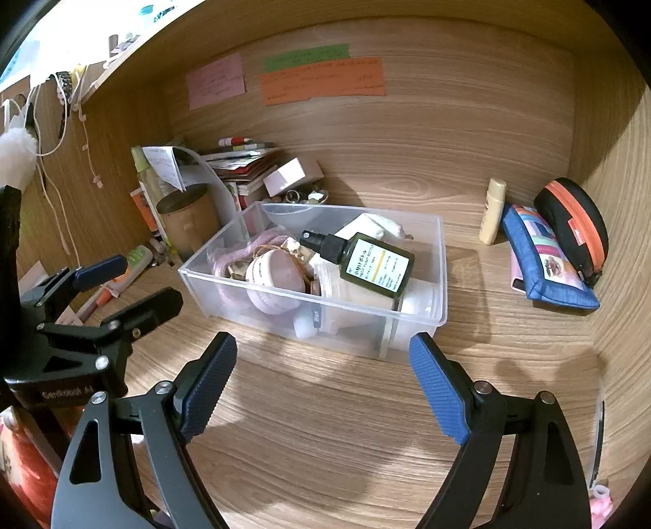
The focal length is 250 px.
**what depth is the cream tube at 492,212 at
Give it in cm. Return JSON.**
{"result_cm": 29.6}

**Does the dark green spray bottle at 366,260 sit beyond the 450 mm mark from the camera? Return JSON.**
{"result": false}

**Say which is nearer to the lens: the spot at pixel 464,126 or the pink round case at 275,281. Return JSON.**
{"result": "pink round case at 275,281"}

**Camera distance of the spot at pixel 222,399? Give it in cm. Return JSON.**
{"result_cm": 20.1}

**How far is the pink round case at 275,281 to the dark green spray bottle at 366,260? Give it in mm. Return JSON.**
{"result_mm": 87}

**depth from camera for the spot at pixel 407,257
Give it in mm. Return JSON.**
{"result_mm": 183}

